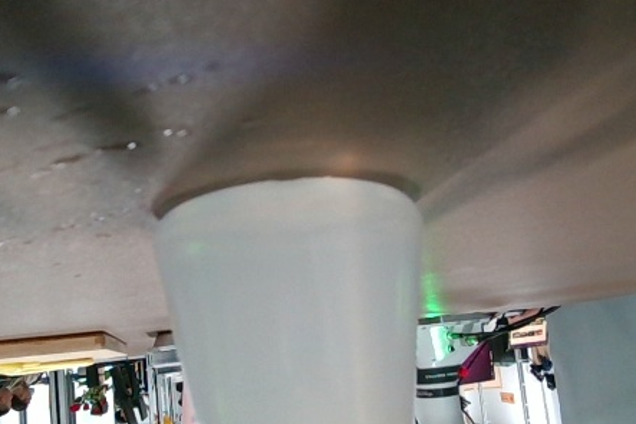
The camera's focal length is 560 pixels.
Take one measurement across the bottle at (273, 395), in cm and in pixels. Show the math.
Real span ≈ 5.9 cm
Edge pixels: (191, 395), (414, 395)
Apparent span = 414 - 191 = 223 px
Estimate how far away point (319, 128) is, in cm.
9.6
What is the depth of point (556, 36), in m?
0.074
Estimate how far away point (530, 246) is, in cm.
27.0
